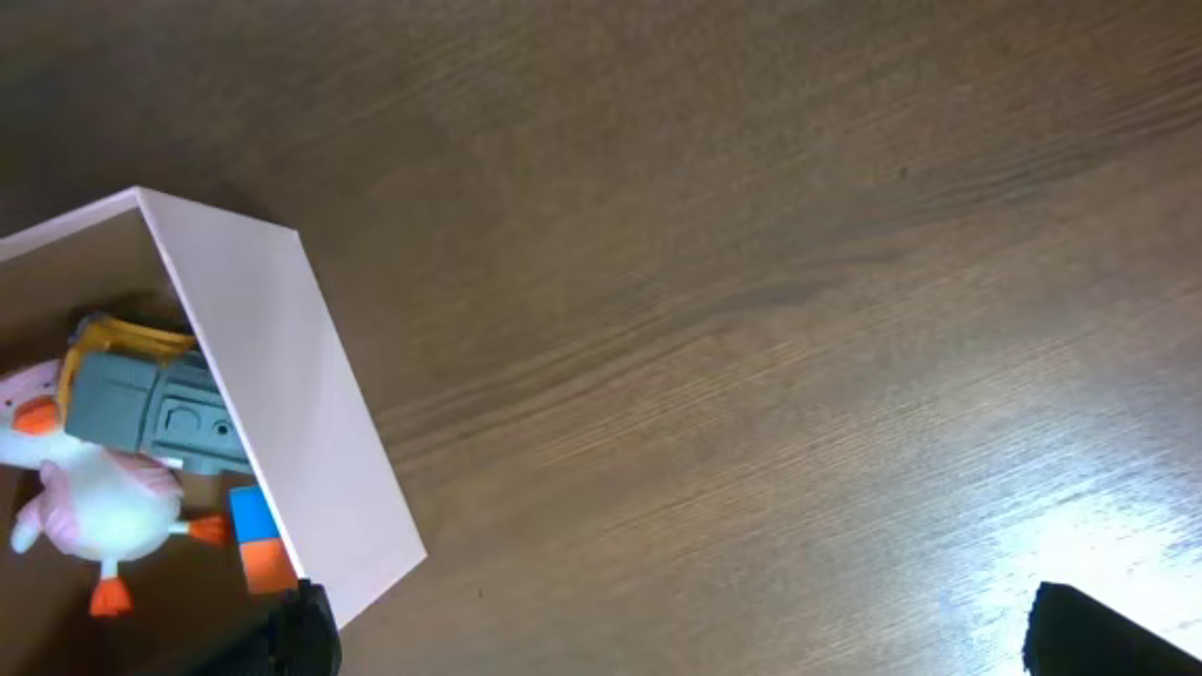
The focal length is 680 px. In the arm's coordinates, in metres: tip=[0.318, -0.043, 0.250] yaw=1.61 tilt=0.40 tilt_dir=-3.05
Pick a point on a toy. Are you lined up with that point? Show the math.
Toy: pixel (105, 511)
Spot straight below the gripper: (677, 426)
Gap right in the picture ≈ -0.270 m
Gap up in the picture ≈ -0.037 m
Picture right, in the arm's axes = (cos(yaw), sin(yaw)) = (cos(1.61), sin(1.61)) = (-0.039, 0.999)
Picture up, in the arm's axes = (-sin(yaw), cos(yaw)) = (-0.999, -0.039)
Move = gap right × picture right + gap up × picture up = -0.270 × (-0.039, 0.999) + (-0.037) × (-0.999, -0.039) = (0.047, -0.268) m
New position = tip + move = (0.318, -0.043) + (0.047, -0.268) = (0.365, -0.311) m
Distance to move = √(0.047² + (-0.268)²) = 0.272 m
Lined up (within 0.02 m)? 0.272 ≥ 0.02, so no
